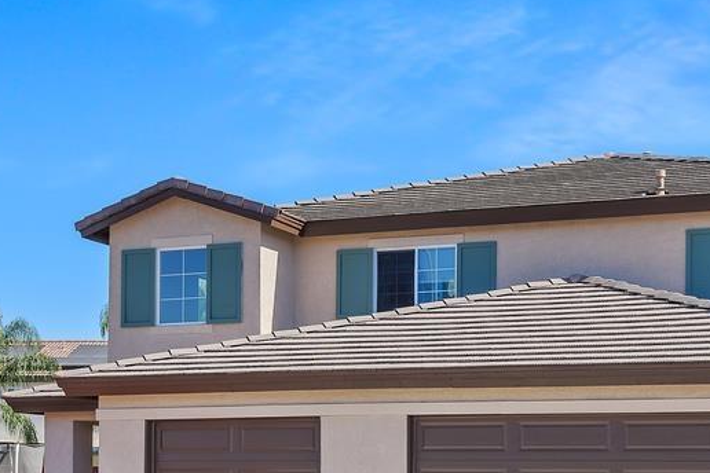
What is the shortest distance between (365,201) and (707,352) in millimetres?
10151

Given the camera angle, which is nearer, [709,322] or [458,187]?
[709,322]

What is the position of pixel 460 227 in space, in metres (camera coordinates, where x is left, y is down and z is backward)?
(-1.69, -0.14, -25.30)

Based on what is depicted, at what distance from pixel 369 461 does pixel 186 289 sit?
290 inches

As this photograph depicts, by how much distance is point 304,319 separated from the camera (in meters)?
26.3

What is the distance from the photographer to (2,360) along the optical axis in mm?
48902

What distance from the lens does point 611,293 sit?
21.7 meters

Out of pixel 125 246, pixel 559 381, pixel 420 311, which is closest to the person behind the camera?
pixel 559 381

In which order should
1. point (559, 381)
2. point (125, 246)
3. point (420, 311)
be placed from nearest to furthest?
point (559, 381) → point (420, 311) → point (125, 246)

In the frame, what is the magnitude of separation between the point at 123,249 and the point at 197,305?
172 centimetres

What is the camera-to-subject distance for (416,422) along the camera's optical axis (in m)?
19.4

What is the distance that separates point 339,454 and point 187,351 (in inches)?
120

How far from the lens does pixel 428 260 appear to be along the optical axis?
2558 centimetres

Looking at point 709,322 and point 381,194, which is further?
point 381,194

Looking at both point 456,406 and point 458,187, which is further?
point 458,187

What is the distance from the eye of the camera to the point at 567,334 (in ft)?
64.3

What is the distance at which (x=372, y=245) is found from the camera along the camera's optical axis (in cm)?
2593

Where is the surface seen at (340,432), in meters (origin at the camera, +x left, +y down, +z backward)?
(0.18, 2.46, -19.70)

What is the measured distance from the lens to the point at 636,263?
24.1 m

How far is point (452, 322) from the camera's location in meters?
21.0

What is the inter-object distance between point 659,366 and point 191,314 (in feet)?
33.1

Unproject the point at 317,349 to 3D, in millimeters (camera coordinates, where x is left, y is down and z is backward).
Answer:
(496, 1492, -20613)

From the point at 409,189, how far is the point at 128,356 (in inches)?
227
